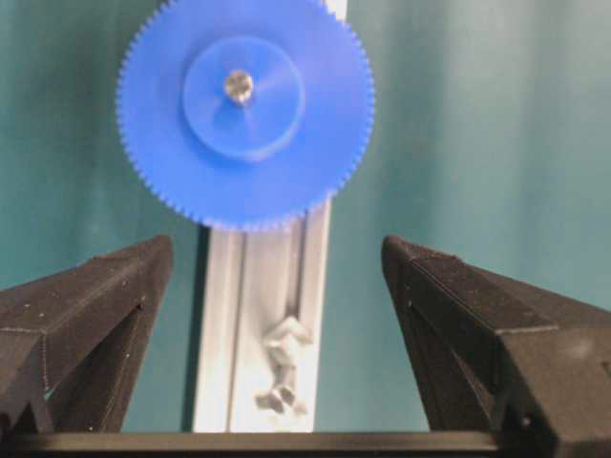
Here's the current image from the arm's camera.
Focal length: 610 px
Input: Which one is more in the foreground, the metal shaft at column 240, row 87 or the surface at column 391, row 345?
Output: the metal shaft at column 240, row 87
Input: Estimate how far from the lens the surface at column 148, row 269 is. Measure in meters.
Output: approximately 0.146 meters
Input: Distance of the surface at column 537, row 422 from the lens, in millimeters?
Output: approximately 87 millimeters
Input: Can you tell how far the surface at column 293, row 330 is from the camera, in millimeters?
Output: approximately 313 millimeters
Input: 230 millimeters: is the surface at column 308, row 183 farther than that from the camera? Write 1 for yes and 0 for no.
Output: 1
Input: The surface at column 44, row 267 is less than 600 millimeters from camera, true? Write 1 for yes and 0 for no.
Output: 1
